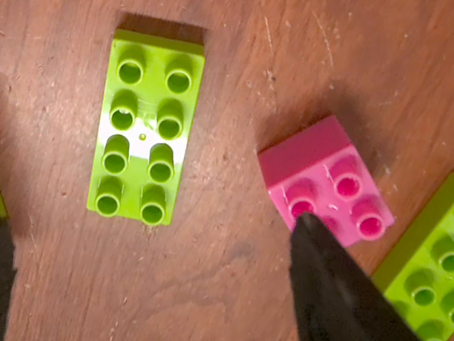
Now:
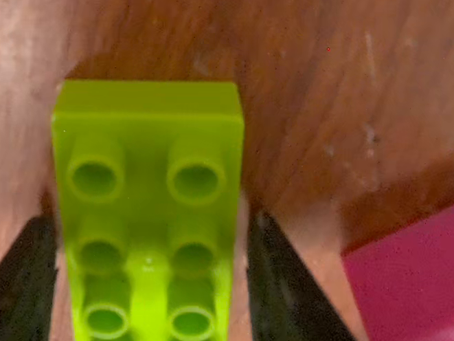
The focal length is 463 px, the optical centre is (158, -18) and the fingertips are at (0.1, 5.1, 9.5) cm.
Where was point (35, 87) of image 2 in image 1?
[97, 37]
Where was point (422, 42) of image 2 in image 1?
[293, 24]
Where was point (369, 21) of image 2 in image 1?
[266, 11]
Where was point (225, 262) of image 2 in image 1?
[184, 136]
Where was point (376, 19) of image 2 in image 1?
[270, 10]
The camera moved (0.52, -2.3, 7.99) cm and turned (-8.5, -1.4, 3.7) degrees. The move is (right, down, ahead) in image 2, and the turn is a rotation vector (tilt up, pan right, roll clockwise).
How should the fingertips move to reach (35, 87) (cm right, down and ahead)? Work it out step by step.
Match in image 1: (97, 37)
Lens distortion: small
Corrected for the turn = (97, 37) rotated by (8.5, 1.4, -3.7) degrees = (110, -29)
Parallax in y = -29 − 87 = -116 px
Pixels from centre = -29 − (-18) = -11 px
Depth = (focal length × move down − pixels from centre × move ahead) ÷ parallax = (463 × (-2.3) − (-11) × 7.99) ÷ (-116) = (-1064.9 − (-87.89)) ÷ (-116) = -977.01 ÷ (-116) = 8.4 cm
Right of the camera = (x − centre x) × depth ÷ focal length = (35 − 158) × 8.4 ÷ 463 = -2.2 cm
Down from the camera = (y − centre y) × depth ÷ focal length = (87 − (-18)) × 8.4 ÷ 463 = 1.9 cm
From the fingertips = (right, down, depth) − fingertips = (-2.2, 1.9, 8.4) − (0.1, 5.1, 9.5) = (-2.3, -3.2, -1.1) cm
Between the fingers? no
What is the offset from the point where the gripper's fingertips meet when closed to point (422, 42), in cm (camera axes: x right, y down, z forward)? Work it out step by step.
Match in image 1: (293, 24)
Lens distortion: small
Corrected for the turn = (293, 24) rotated by (8.5, 1.4, -3.7) degrees = (305, -54)
Parallax in x = 305 − 422 = -117 px
Pixels from centre = 305 − 158 = 147 px
Depth = (focal length × move right − pixels from centre × move ahead) ÷ parallax = (463 × 0.52 − 147 × 7.99) ÷ (-117) = (240.76 − 1174.53) ÷ (-117) = -933.77 ÷ (-117) = 8.0 cm
Right of the camera = (x − centre x) × depth ÷ focal length = (422 − 158) × 8.0 ÷ 463 = 4.6 cm
Down from the camera = (y − centre y) × depth ÷ focal length = (42 − (-18)) × 8.0 ÷ 463 = 1.0 cm
From the fingertips = (right, down, depth) − fingertips = (4.6, 1.0, 8.0) − (0.1, 5.1, 9.5) = (4.5, -4.1, -1.5) cm
Between the fingers? no
